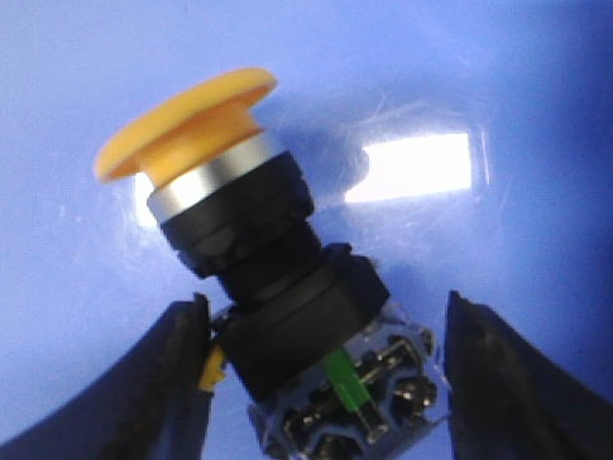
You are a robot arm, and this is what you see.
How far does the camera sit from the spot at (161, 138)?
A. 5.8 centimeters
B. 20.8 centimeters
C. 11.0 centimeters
C
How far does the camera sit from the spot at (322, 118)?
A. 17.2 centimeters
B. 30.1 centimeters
A
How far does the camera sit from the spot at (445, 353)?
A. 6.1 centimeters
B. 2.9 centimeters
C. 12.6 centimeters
C
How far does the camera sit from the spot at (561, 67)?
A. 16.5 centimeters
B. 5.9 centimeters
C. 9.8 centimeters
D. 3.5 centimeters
A
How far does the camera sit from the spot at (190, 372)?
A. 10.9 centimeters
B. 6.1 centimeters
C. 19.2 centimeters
A
